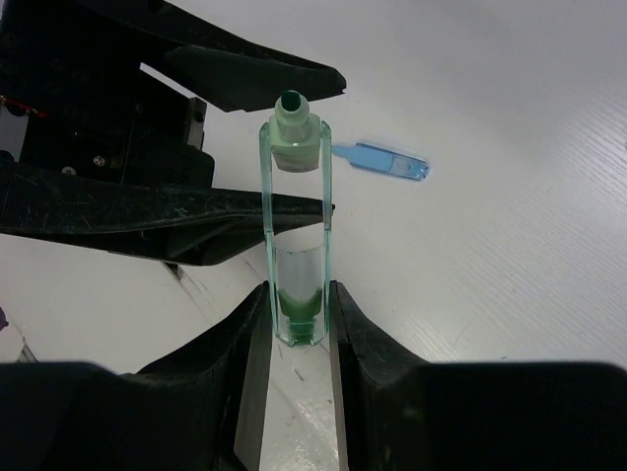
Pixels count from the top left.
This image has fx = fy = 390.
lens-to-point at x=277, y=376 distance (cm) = 50
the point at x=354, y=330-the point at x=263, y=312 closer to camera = point at x=354, y=330
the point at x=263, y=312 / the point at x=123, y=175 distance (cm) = 10
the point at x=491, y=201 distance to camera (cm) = 38
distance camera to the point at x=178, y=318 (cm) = 58
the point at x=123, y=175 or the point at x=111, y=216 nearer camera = point at x=111, y=216
